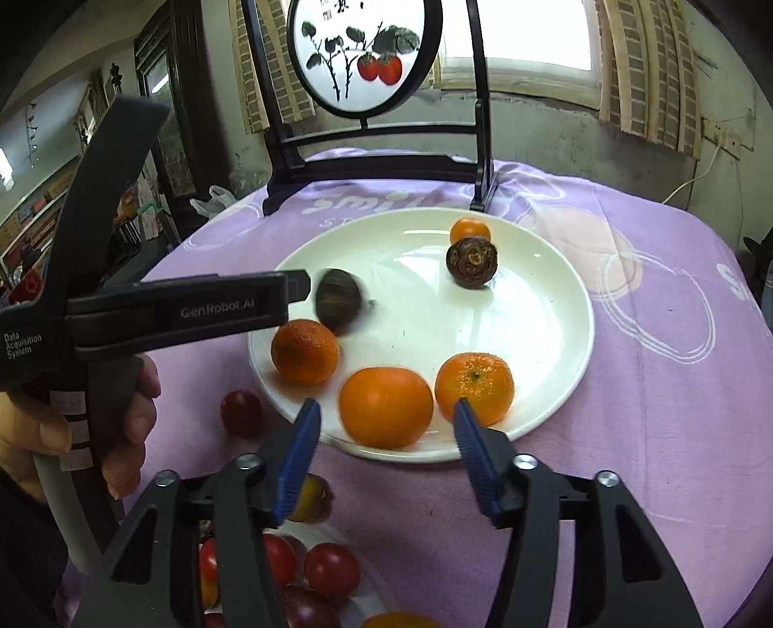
(1) In a top-to-bottom list of what's in the photo, would the orange fruit at pixel x=481, y=378 be placed after the dark brown wrinkled fruit at pixel x=471, y=260?
A: no
B: yes
Solution: B
(2) Scanning the picture right to left like Arabic text, which would you reach first, the dark brown wrinkled fruit at pixel x=471, y=260 or the tangerine at pixel x=304, y=349?
A: the dark brown wrinkled fruit
B: the tangerine
Solution: A
(3) To make space for a caption beside the orange fruit at pixel x=481, y=378, away from the tangerine at pixel x=304, y=349, should the image be padded on the left or right edge?
A: right
B: left
Solution: A
(4) With a gradient filter shading the lower part of the frame, which of the orange fruit at pixel x=481, y=378 or the dark brown wrinkled fruit at pixel x=471, y=260 receives heavier shading?
A: the dark brown wrinkled fruit
B: the orange fruit
Solution: B
